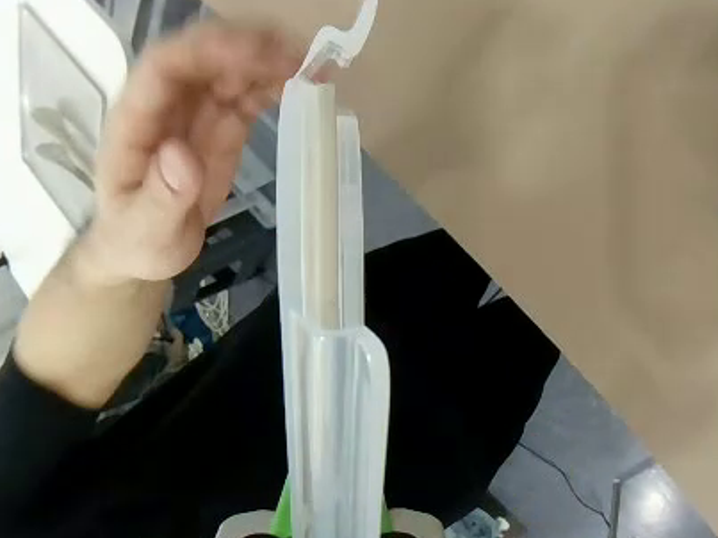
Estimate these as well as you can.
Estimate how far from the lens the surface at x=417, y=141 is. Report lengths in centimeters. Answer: 55.9 centimeters
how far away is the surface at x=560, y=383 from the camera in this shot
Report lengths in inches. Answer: 67.4 inches
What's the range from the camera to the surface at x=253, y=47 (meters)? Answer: 0.245 meters
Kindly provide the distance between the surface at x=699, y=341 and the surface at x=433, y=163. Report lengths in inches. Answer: 10.6 inches
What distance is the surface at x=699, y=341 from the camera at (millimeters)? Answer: 458 millimeters
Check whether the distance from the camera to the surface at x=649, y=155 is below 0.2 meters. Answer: No
